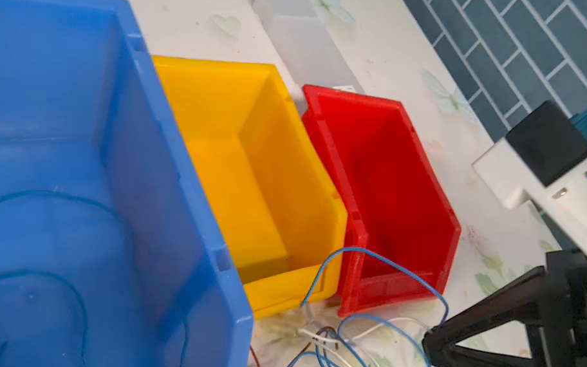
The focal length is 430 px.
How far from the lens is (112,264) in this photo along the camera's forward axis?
29.8 centimetres

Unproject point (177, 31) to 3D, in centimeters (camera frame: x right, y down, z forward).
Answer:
(-11.4, -13.9, 45.3)

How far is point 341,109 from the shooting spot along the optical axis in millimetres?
399

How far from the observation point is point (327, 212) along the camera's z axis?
32.0 cm

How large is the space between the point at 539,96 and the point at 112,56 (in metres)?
0.604

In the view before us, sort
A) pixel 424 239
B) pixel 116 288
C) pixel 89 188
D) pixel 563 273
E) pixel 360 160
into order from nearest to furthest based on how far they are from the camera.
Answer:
1. pixel 563 273
2. pixel 116 288
3. pixel 89 188
4. pixel 424 239
5. pixel 360 160

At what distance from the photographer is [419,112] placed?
0.591 meters

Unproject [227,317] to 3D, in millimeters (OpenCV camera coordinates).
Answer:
(-31, 60, 204)

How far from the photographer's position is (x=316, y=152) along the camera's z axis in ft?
1.096

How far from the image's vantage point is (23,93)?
11.30 inches

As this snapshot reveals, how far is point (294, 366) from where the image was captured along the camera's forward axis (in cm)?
31.6

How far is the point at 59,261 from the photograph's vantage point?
28.5 centimetres

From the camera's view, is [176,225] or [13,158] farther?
[13,158]

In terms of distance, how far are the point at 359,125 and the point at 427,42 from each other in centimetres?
36.1

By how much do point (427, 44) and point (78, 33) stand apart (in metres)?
0.570

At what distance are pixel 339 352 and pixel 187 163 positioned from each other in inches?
7.74

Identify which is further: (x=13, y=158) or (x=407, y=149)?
(x=407, y=149)

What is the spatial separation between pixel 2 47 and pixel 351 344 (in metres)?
0.300

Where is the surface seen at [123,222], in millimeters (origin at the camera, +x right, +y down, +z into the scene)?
(-119, 27, 313)

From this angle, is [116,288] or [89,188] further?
[89,188]

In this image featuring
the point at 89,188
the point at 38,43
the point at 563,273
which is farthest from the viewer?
the point at 89,188

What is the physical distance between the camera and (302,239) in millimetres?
348

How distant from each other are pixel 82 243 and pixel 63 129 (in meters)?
0.080
